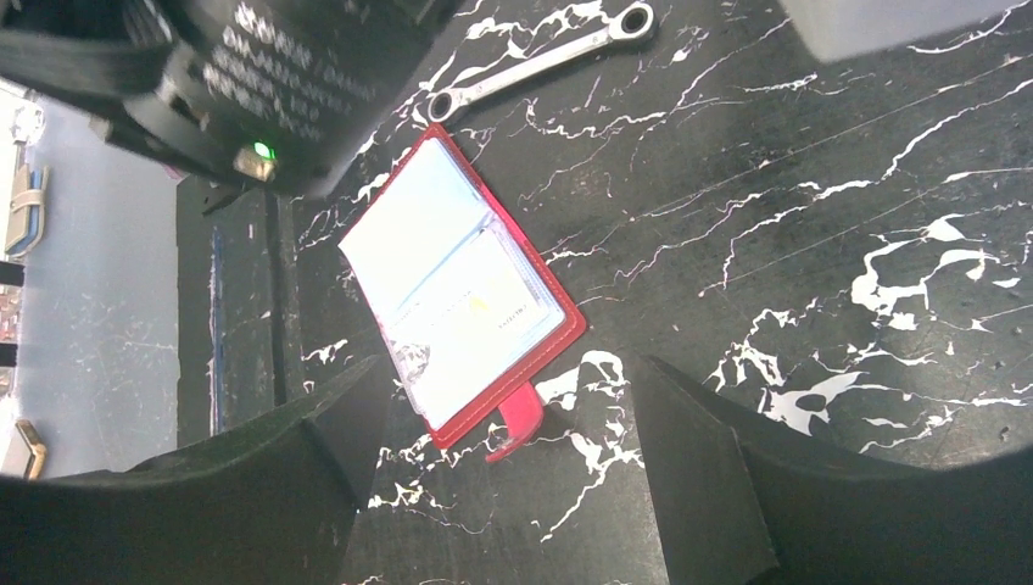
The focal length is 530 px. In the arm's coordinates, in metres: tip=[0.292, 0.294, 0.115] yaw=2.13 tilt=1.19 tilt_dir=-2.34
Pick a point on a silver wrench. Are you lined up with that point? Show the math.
Silver wrench: at (629, 29)
Spot straight below the gripper: (626, 388)
Gap right in the image ≈ 0.015 m
Gap up in the image ≈ 0.176 m
Image right, in the arm's axes = (cos(yaw), sin(yaw)) = (cos(2.13), sin(2.13)) = (-0.531, 0.848)
Image up, in the arm's axes = (-sin(yaw), cos(yaw)) = (-0.848, -0.531)
Move = gap right × image right + gap up × image up = 0.015 × (-0.531, 0.848) + 0.176 × (-0.848, -0.531) = (-0.157, -0.081) m
Goal = tip + move = (0.292, 0.294) + (-0.157, -0.081) = (0.135, 0.213) m
Distance to move = √((-0.157)² + (-0.081)²) = 0.177 m
Lined up (within 0.02 m)? 0.177 ≥ 0.02, so no
